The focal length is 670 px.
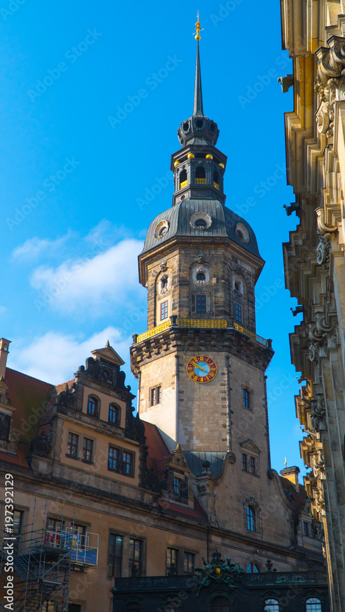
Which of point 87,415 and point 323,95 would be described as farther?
point 87,415

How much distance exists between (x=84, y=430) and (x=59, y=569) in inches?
290

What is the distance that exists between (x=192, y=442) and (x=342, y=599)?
2601cm

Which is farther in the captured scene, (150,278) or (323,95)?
(150,278)

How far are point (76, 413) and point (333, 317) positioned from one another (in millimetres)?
20749

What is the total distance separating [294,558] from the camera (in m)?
44.2

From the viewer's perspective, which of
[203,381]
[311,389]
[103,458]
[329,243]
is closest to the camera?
[329,243]

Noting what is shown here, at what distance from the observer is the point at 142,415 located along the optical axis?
46.8 meters

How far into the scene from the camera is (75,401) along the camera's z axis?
34398 millimetres

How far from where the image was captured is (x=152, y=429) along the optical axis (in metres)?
44.1

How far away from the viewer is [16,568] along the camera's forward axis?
26.8 m

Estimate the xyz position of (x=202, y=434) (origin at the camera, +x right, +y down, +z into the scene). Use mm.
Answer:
(1970, 8349, 43655)

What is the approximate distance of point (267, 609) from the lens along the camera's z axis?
102 ft

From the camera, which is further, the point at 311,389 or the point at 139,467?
the point at 139,467

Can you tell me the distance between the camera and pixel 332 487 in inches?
752

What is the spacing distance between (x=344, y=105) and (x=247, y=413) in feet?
123

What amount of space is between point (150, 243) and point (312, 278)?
31492mm

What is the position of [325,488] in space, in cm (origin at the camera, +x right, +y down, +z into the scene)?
(490, 584, 2155)

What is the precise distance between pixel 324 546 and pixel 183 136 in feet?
120

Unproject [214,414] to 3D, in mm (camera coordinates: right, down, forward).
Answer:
(2773, 7097, 44025)

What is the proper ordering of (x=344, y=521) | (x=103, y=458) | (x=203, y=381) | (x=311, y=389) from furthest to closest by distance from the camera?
(x=203, y=381), (x=103, y=458), (x=311, y=389), (x=344, y=521)

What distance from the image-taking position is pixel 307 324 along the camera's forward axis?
2217 centimetres

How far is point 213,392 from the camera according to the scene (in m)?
44.5
